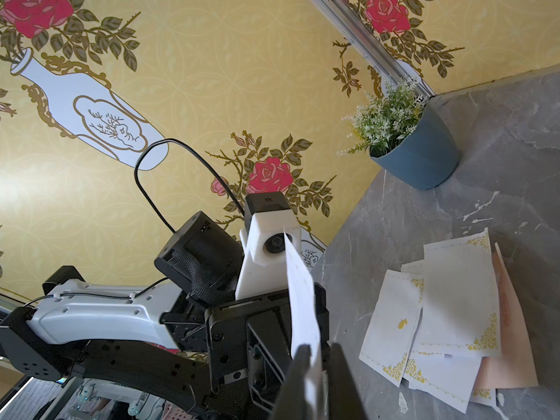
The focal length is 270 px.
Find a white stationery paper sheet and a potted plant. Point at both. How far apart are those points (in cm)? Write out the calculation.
White stationery paper sheet: pixel (458, 330), depth ≈ 31.2 cm
Potted plant: pixel (405, 136), depth ≈ 44.8 cm
Difference in the image plane ≈ 24.5 cm
Depth difference = 44.8 - 31.2 = 13.6 cm
Distance = sqrt(difference in the image plane^2 + depth difference^2) = sqrt(24.5^2 + 13.6^2) = 28.0 cm
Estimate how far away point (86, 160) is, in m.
0.63
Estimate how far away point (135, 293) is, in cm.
32.1
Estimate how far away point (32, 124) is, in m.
0.60
